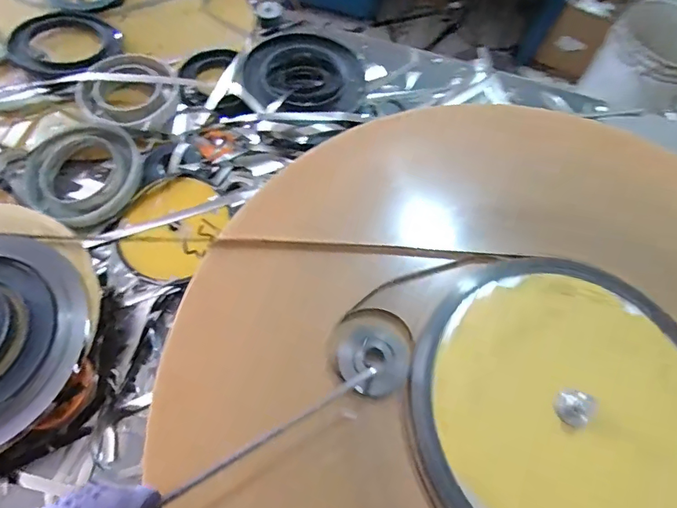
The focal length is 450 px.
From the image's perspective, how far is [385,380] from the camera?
0.45 m

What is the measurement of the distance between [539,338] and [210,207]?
1.396ft

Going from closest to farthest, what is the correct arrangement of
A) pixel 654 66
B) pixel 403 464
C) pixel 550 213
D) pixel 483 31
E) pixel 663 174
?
pixel 403 464
pixel 663 174
pixel 550 213
pixel 654 66
pixel 483 31

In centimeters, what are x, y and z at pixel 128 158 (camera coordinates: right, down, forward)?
(-26.7, -12.2, 56.9)

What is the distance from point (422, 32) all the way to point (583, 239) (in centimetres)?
159.5

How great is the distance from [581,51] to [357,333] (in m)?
1.76

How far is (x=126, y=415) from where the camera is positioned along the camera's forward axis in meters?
0.48

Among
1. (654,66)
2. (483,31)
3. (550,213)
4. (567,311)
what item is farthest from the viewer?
(483,31)

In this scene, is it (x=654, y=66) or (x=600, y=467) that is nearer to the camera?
(x=600, y=467)

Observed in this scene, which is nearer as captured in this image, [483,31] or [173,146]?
[173,146]

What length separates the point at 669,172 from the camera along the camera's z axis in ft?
1.97

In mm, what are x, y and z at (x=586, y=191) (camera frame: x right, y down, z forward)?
(371, -94, 670)

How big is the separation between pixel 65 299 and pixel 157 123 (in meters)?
0.28

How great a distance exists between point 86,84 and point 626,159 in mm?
775

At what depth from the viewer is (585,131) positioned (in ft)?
2.16

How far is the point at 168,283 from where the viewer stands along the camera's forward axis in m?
0.54

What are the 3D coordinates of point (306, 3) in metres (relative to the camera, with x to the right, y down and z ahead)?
(-0.136, -1.060, 1.896)

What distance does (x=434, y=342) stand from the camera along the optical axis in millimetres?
474

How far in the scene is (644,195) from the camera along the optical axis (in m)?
0.62

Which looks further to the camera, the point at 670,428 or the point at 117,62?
the point at 117,62

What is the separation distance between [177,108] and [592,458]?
66.0 cm

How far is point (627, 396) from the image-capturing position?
0.46 m

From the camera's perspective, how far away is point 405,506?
41.9 cm
